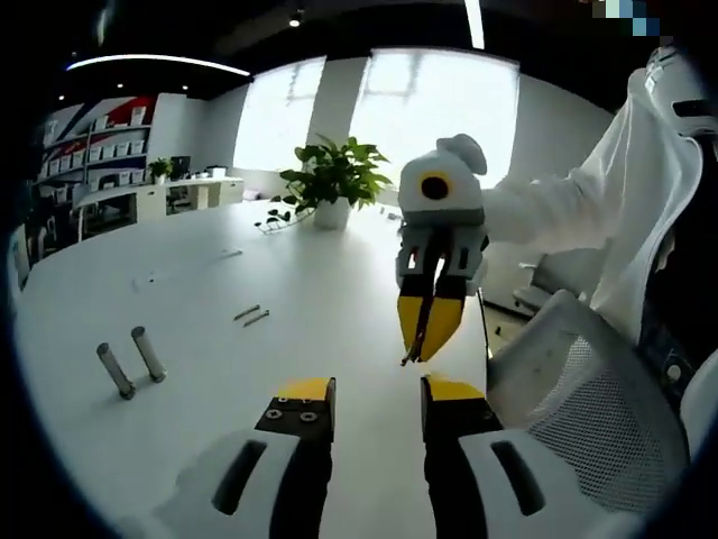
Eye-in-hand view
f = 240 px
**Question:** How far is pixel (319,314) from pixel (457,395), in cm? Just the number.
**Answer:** 30.4

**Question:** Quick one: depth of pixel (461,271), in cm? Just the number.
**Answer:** 17.6

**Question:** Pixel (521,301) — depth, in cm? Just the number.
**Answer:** 137.9

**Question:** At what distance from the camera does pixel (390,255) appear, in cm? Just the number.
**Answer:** 71.5

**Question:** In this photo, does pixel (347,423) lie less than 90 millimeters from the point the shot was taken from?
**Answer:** no

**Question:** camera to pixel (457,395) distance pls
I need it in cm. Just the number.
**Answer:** 8.5

